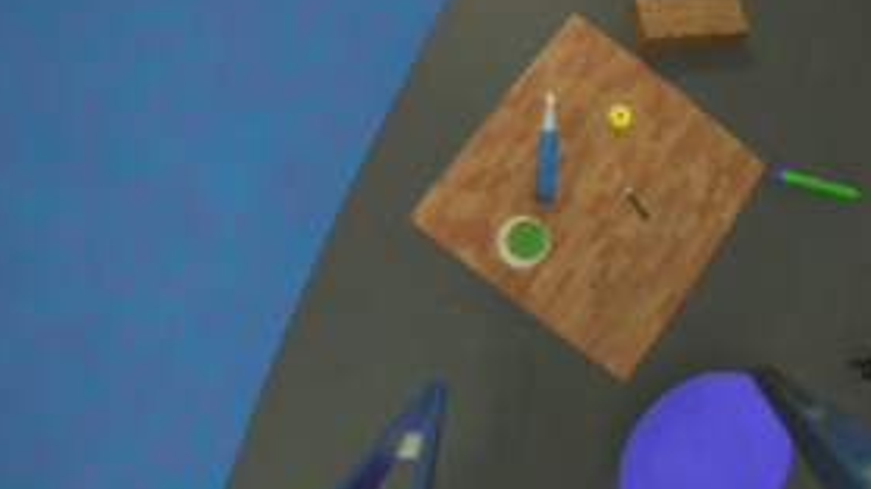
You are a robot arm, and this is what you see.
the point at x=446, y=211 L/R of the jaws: left
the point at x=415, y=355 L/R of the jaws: left
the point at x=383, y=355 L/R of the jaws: left
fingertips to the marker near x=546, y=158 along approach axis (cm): 39.8
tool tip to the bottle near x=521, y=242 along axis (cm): 28.5
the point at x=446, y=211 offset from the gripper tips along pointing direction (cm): 39.3
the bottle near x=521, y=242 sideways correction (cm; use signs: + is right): -0.8
